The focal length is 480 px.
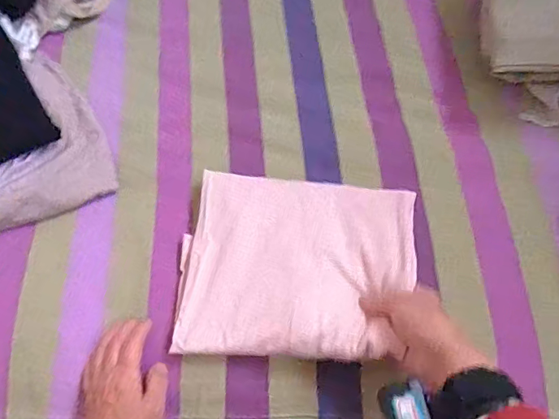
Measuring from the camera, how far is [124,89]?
0.635 metres

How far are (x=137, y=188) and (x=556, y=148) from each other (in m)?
0.503

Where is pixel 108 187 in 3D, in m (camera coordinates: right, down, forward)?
(-0.202, -0.026, 0.567)

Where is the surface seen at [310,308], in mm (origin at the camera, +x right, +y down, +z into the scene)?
(30, 96, 464)

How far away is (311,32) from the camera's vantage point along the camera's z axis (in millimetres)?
681

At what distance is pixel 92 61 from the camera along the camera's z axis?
66.2 centimetres

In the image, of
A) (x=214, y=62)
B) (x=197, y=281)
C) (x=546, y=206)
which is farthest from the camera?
(x=214, y=62)

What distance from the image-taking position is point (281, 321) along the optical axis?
464 millimetres

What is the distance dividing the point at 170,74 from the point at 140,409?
426 mm

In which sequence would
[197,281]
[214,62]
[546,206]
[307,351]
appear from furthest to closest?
1. [214,62]
2. [546,206]
3. [197,281]
4. [307,351]

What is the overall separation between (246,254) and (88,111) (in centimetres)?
29.2

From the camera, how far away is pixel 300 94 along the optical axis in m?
0.621

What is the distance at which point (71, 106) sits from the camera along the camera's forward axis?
0.603 m

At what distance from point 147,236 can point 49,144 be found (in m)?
0.166

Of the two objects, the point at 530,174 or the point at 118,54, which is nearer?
the point at 530,174

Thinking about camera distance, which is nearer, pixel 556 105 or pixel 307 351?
pixel 307 351

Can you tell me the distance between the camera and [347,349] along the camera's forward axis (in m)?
0.442

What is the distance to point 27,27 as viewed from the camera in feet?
2.110

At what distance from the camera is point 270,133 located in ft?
1.998

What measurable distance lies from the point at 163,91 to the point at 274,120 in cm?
15.5

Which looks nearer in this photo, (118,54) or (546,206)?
(546,206)

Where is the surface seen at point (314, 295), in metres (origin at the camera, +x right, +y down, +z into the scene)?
(0.034, 0.084, 0.472)

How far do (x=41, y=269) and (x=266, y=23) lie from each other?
0.441 metres
